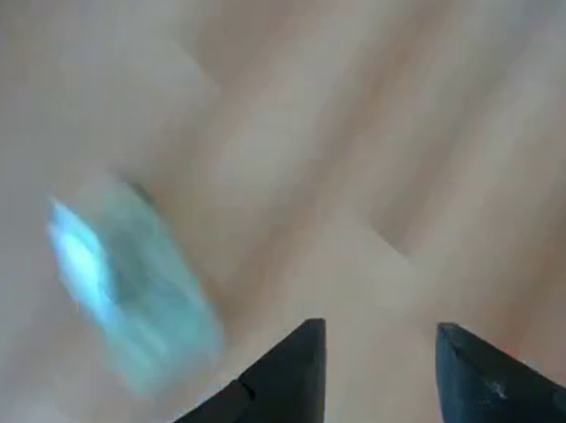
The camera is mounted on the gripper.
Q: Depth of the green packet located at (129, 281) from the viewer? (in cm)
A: 15.9 centimeters
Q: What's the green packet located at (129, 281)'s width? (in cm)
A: 3.5 centimeters
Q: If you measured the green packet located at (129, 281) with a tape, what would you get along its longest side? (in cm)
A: 6.9 centimeters
